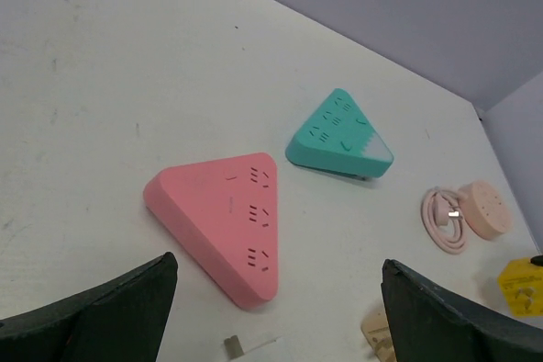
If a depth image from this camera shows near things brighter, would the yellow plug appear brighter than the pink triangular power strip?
no

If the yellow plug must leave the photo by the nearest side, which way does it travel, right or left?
right

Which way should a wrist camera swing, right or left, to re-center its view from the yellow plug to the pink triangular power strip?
left

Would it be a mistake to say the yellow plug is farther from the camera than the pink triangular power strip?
no

